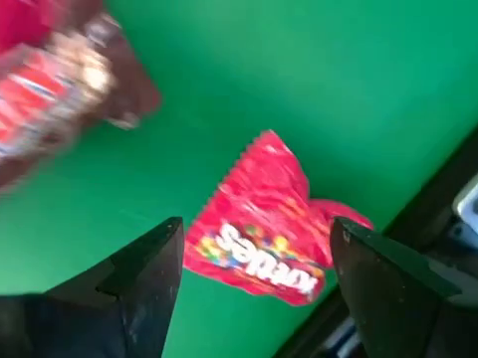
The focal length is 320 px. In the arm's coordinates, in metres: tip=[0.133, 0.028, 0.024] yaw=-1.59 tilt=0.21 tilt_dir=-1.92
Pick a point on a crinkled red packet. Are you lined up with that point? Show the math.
Crinkled red packet: pixel (260, 237)
Going straight down, the gripper lands at: (238, 189)
Offset right in the image ≈ 0.008 m
Offset up in the image ≈ -0.020 m
Image right, in the arm's axes = (cos(yaw), sin(yaw)) = (cos(-1.59), sin(-1.59)) = (-0.019, -1.000)
Image up, in the arm's axes = (-sin(yaw), cos(yaw)) = (1.000, -0.019)
Move = offset right · image right + offset up · image up = 0.008 · (-0.019, -1.000) + (-0.020) · (1.000, -0.019) = (-0.020, -0.008) m
Goal = tip + move = (0.133, 0.028) + (-0.020, -0.008) = (0.113, 0.020) m
Length of the move = √((-0.020)² + (-0.008)²) = 0.022 m
Lined up (within 0.02 m)? 0.022 ≥ 0.02, so no
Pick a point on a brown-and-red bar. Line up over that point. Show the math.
Brown-and-red bar: pixel (22, 99)
Going straight down, the gripper lands at: (238, 189)
Offset right in the image ≈ -0.071 m
Offset up in the image ≈ 0.044 m
Image right, in the arm's axes = (cos(yaw), sin(yaw)) = (cos(-1.59), sin(-1.59)) = (-0.019, -1.000)
Image up, in the arm's axes = (-sin(yaw), cos(yaw)) = (1.000, -0.019)
Move = offset right · image right + offset up · image up = -0.071 · (-0.019, -1.000) + 0.044 · (1.000, -0.019) = (0.045, 0.070) m
Goal = tip + move = (0.133, 0.028) + (0.045, 0.070) = (0.178, 0.098) m
Length of the move = √(0.045² + 0.070²) = 0.083 m
Lined up to begin with (within 0.02 m)? 0.083 ≥ 0.02, so no
